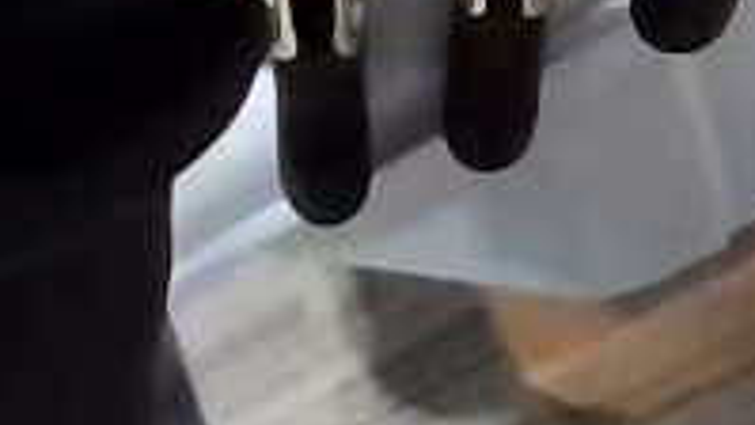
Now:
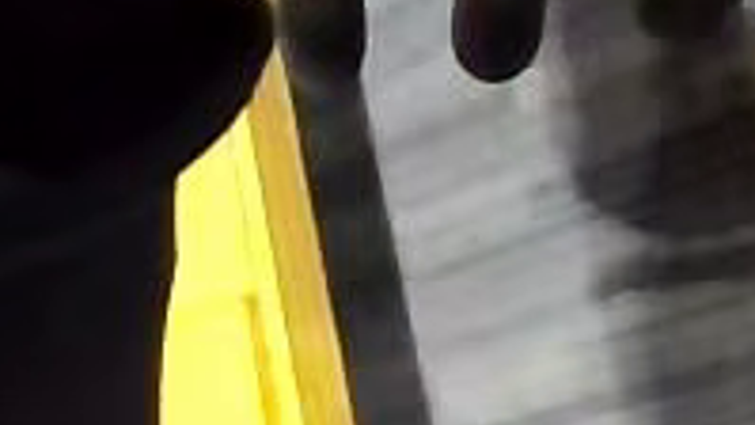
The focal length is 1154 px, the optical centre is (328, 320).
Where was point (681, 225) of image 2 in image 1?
[474, 409]
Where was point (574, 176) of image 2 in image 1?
[372, 372]
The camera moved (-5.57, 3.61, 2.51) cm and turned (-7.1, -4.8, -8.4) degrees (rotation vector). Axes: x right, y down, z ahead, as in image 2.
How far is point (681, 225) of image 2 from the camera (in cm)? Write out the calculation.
Same point in image 1: (474, 409)
Lens distortion: small
With the camera's turn undone = (474, 409) rotated by (7.1, 4.8, 8.4) degrees = (568, 294)
Shift in x = 568 - 681 = -113 px
Pixels from centre = 568 - 328 = 240 px
Depth = (focal length * move right - pixels from centre * move ahead) / shift = (1154 * (-5.57) - 240 * 2.51) / (-113) = (-6427.78 - 602.4) / (-113) = -7030.18 / (-113) = 62.2 cm
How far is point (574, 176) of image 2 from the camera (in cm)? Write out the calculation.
Same point in image 1: (372, 372)
Lens distortion: small
With the camera's turn undone = (372, 372) rotated by (7.1, 4.8, 8.4) degrees = (472, 242)
Shift in x = 472 - 574 = -102 px
Pixels from centre = 472 - 328 = 144 px
Depth = (focal length * move right - pixels from centre * move ahead) / shift = (1154 * (-5.57) - 144 * 2.51) / (-102) = (-6427.78 - 361.44) / (-102) = -6789.22 / (-102) = 66.6 cm
